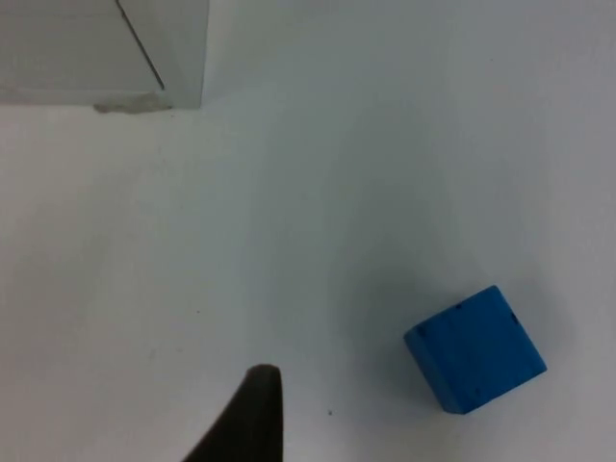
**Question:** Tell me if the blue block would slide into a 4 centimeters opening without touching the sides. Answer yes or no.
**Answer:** No

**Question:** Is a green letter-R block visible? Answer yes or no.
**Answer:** No

